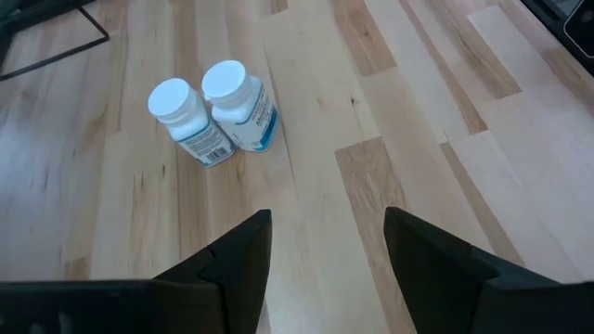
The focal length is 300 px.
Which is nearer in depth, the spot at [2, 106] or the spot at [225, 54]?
the spot at [225, 54]
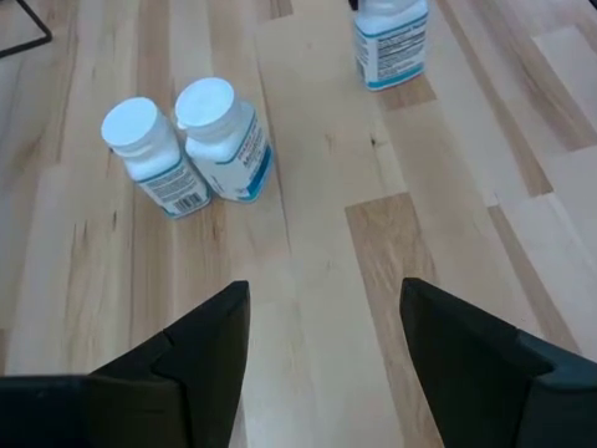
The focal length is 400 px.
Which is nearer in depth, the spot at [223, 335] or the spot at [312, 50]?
the spot at [223, 335]
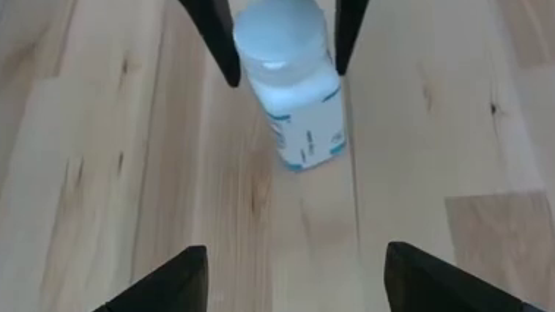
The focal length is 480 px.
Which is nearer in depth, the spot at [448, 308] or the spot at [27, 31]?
the spot at [448, 308]
